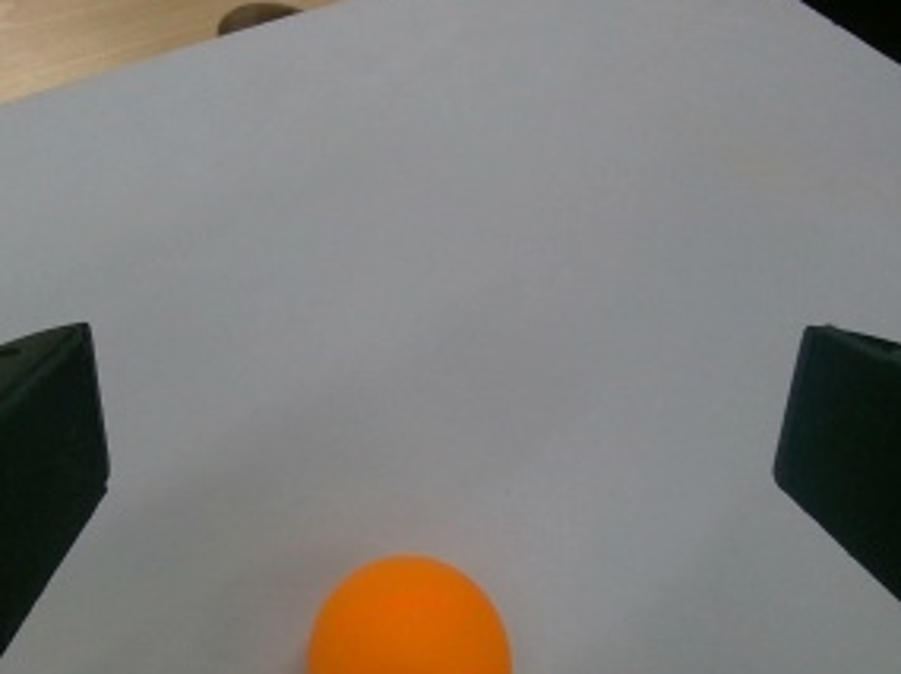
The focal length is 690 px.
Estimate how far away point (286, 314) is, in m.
0.200
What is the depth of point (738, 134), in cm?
28.2
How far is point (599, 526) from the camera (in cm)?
17.8
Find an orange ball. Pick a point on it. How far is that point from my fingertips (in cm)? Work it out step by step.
Where the fingertips would meet: at (429, 378), depth ≈ 11.2 cm
Orange ball: at (409, 650), depth ≈ 12.1 cm
Forward = object depth − fingertip depth = 12.1 − 11.2 = 0.9 cm
Right of the fingertips ≈ -0.3 cm
Down from the fingertips ≈ 4.9 cm
Straight-line distance = √(forward² + right² + down²) = √(0.9² + (-0.3)² + 4.9²) = 5.0 cm
